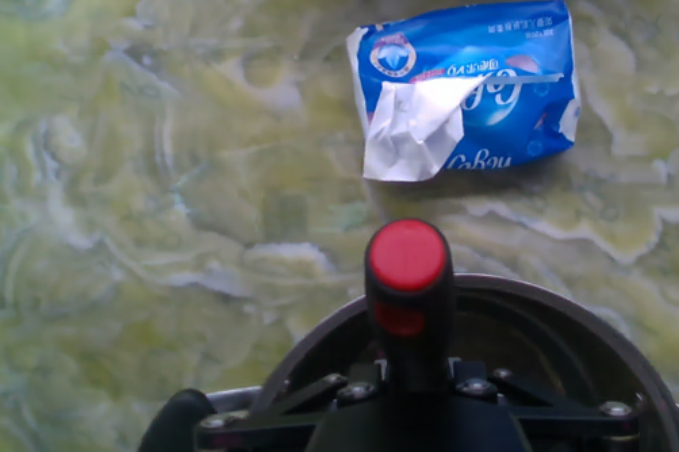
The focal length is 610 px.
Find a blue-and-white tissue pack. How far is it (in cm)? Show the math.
Pixel: (467, 91)
Edges: (357, 104), (576, 75)
Apparent size = √((576 − 357)² + (104 − 75)²) = 221 px
Actual size ≈ 14.2 cm
Depth = focal length × actual size ÷ apparent size = 610 × 14.2 ÷ 221 = 39.2 cm
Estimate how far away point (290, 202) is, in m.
0.433
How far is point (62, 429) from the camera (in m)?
0.427
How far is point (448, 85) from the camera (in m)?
0.387
